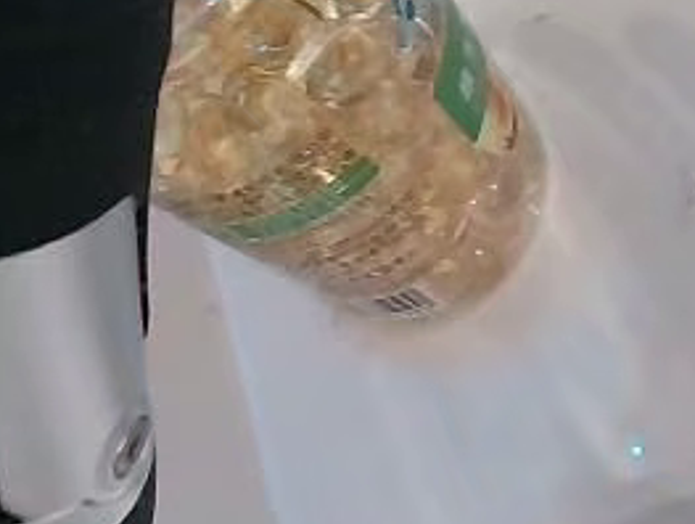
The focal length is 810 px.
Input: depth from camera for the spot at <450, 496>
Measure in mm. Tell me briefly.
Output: Maybe 138 millimeters.
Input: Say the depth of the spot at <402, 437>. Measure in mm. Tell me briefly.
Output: About 145 millimeters.
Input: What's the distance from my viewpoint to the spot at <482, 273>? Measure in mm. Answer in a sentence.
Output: It's about 139 millimeters away.
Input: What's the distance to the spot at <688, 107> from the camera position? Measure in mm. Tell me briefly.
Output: About 139 millimeters.
